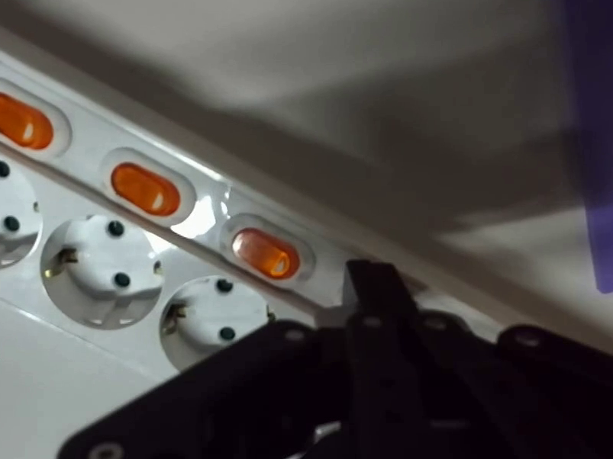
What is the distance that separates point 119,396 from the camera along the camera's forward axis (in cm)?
23.2

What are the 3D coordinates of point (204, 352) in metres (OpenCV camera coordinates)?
(-0.036, 0.044, 0.197)

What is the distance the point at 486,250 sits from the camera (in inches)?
8.40

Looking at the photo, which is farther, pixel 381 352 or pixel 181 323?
pixel 181 323

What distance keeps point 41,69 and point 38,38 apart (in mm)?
35

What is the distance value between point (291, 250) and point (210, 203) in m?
0.029

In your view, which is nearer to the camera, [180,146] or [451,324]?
[451,324]

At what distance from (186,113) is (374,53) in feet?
0.223

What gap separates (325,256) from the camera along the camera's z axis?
0.177 metres

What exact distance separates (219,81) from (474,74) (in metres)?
0.087

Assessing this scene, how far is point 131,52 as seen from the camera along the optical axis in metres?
0.190

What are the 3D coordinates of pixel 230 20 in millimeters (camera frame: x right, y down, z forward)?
(-26, -70, 188)

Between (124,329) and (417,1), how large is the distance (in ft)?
0.473

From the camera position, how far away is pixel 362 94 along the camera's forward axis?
195 mm

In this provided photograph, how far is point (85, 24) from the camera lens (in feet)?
0.613

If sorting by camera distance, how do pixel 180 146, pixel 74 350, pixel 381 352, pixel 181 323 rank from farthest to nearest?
pixel 74 350 > pixel 181 323 > pixel 180 146 > pixel 381 352

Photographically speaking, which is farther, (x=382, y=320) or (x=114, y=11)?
(x=114, y=11)

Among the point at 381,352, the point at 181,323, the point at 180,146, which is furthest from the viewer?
the point at 181,323

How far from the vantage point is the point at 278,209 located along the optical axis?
0.172 meters

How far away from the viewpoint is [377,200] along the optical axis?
0.679 ft

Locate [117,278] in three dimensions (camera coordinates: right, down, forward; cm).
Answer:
(-6.6, 1.7, 19.3)

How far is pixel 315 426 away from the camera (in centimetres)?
12.5

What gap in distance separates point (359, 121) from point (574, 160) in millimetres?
77
